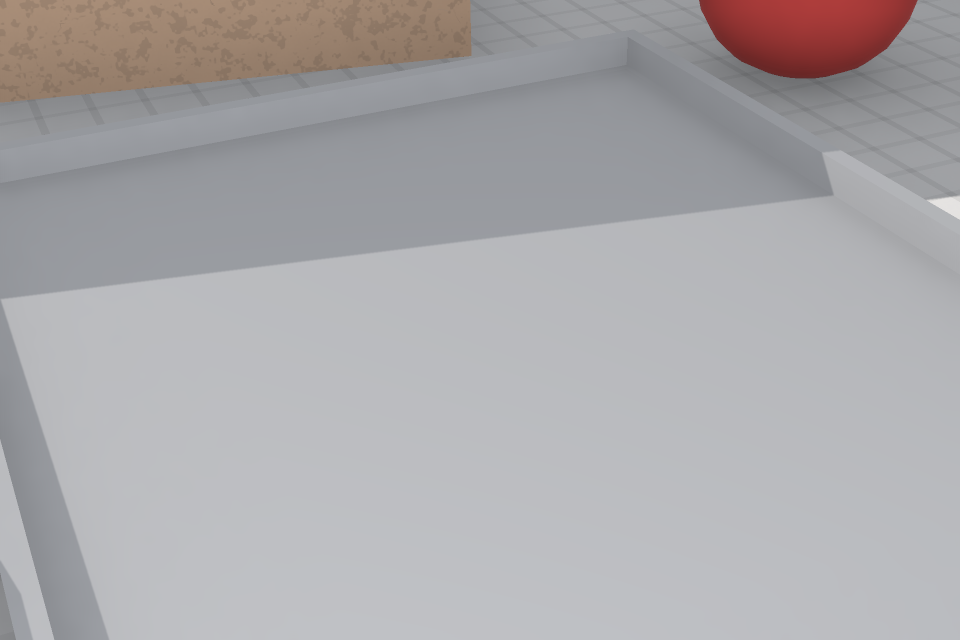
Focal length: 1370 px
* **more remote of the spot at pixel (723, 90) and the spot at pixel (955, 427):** The spot at pixel (723, 90)
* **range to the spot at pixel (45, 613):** 18.8 cm
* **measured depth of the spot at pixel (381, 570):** 20.7 cm
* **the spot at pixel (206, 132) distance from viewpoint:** 34.4 cm
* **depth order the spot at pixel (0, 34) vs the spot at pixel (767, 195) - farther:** The spot at pixel (0, 34)
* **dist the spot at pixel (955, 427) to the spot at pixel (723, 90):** 13.8 cm
